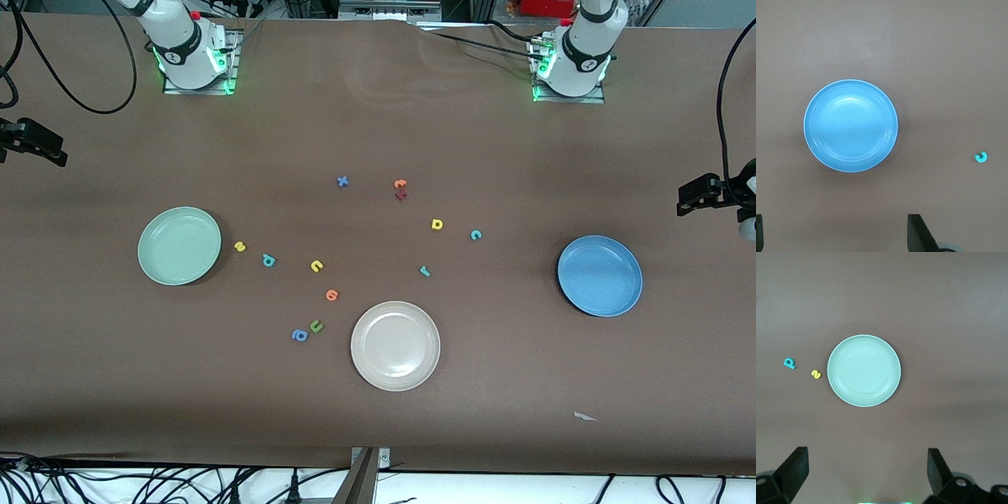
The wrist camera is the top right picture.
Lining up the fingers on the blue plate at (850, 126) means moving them 0.9 centimetres to the right and 3.1 centimetres up.
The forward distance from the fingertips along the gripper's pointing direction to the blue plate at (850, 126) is 36.7 centimetres.
